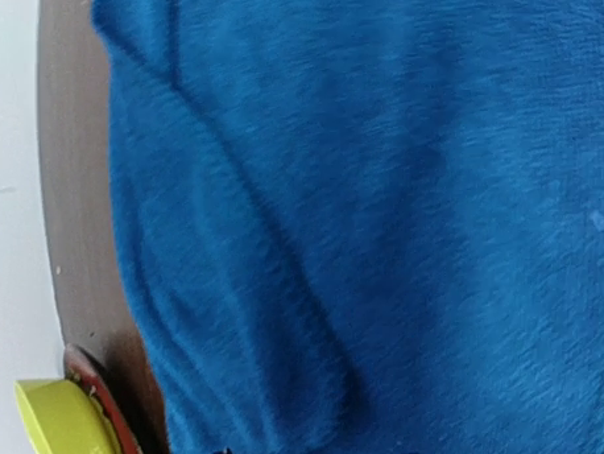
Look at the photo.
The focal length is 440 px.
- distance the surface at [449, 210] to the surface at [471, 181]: 0.8cm.
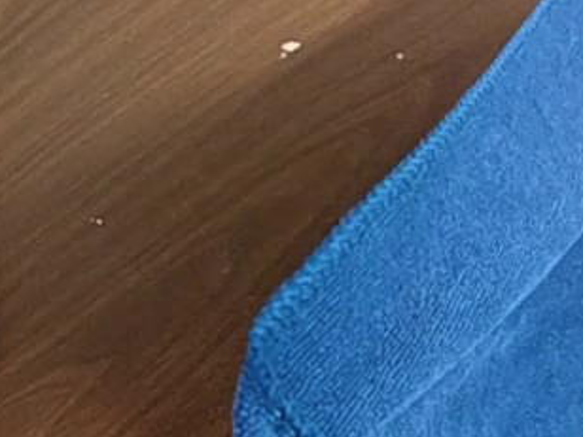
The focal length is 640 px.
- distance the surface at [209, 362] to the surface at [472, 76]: 18.9cm.
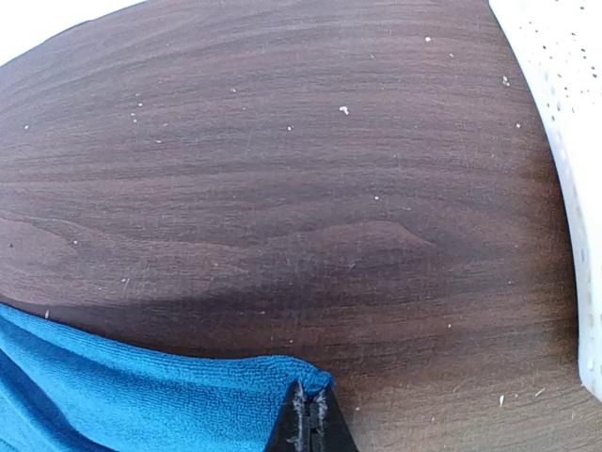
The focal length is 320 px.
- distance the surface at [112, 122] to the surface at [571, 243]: 29.8cm.
